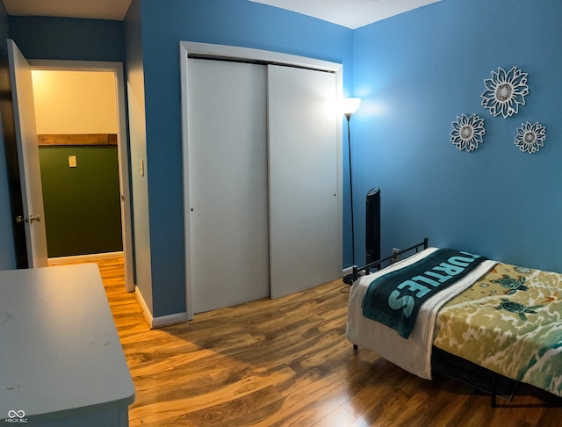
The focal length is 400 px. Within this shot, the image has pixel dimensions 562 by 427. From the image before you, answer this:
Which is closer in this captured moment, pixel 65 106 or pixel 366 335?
pixel 366 335

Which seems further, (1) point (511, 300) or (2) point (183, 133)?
(2) point (183, 133)

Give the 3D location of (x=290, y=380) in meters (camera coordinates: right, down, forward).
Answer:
(0.06, 1.01, 2.45)

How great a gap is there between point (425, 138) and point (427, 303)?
1.68 metres

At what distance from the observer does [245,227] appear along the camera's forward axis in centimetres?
354

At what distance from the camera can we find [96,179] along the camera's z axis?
198 inches

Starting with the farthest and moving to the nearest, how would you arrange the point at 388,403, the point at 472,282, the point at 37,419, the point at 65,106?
the point at 65,106, the point at 472,282, the point at 388,403, the point at 37,419

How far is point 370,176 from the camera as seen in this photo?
4020 mm

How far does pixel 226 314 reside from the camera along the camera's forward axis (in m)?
3.38

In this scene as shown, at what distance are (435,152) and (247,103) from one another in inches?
65.2

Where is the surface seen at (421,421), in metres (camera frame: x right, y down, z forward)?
(0.72, 1.07, 2.08)

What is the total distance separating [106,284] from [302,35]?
3.16 metres

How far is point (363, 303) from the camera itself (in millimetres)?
2613

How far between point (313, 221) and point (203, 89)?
62.3 inches

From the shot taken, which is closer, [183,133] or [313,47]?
[183,133]

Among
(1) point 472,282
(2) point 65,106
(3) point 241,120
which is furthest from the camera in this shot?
(2) point 65,106

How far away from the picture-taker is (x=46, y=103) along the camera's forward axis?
486 centimetres

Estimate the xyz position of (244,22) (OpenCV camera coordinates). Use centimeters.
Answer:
(-30, -155, 328)

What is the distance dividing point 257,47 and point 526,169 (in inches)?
89.3

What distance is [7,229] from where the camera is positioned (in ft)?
9.04

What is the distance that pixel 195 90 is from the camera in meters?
3.17

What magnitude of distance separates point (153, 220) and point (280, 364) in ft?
4.65

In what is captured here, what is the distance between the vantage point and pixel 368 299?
2582 mm
